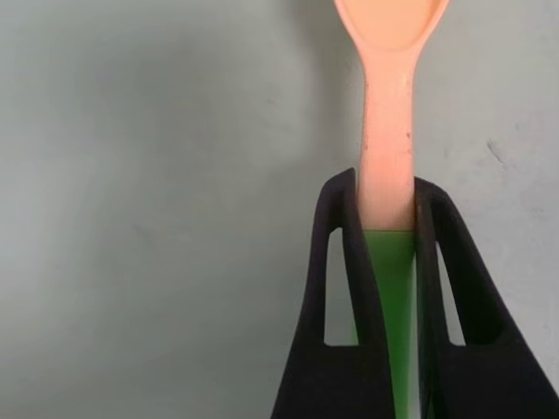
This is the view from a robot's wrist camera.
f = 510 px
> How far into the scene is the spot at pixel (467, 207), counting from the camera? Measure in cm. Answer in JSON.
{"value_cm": 14.8}
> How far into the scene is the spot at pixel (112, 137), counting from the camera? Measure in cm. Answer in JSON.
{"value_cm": 17.1}
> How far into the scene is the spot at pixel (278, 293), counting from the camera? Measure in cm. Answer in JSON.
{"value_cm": 16.0}
